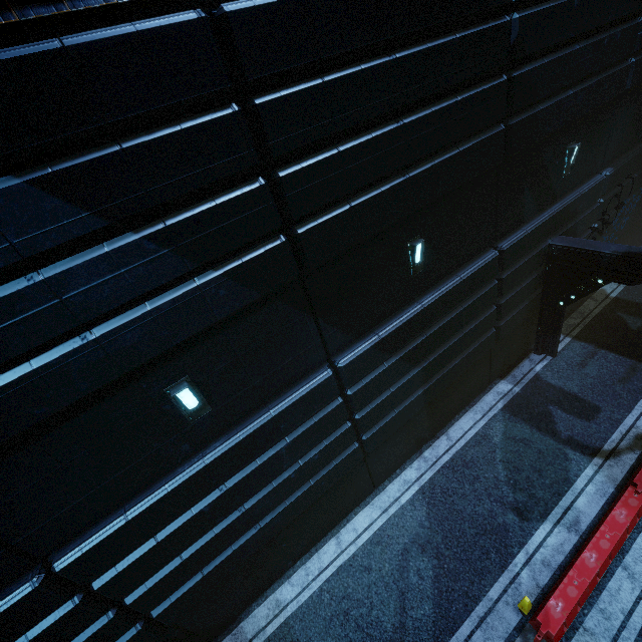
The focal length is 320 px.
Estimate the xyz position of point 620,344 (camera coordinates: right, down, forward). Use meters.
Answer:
(11.60, 0.91, 12.44)

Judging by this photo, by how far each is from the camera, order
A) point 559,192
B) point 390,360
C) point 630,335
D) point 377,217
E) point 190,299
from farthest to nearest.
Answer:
point 630,335, point 559,192, point 390,360, point 377,217, point 190,299

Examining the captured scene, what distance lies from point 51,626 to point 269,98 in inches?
365

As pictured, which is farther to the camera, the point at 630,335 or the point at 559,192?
the point at 630,335

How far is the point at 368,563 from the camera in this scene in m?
9.07

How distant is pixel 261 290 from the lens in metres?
5.40

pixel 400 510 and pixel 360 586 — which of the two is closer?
pixel 360 586

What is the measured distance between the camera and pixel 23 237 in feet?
11.7

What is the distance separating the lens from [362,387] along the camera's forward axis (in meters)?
7.87

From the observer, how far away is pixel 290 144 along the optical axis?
4797 millimetres

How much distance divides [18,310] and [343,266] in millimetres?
4918

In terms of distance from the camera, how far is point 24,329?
3861 millimetres

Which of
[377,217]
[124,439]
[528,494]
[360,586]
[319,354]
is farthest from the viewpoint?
[528,494]

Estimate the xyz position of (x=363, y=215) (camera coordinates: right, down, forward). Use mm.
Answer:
(797, -1979, 6004)

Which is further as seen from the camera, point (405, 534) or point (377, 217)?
point (405, 534)

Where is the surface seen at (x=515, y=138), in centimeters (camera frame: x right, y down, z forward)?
(461, -433, 763)

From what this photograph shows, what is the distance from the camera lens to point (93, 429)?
4934 mm

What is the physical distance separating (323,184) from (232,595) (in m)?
10.2

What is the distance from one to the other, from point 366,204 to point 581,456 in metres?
10.2

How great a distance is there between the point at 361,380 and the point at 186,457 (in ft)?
13.6

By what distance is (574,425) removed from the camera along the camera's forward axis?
34.5ft

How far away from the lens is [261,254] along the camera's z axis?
5168 millimetres

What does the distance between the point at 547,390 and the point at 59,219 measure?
1435 cm
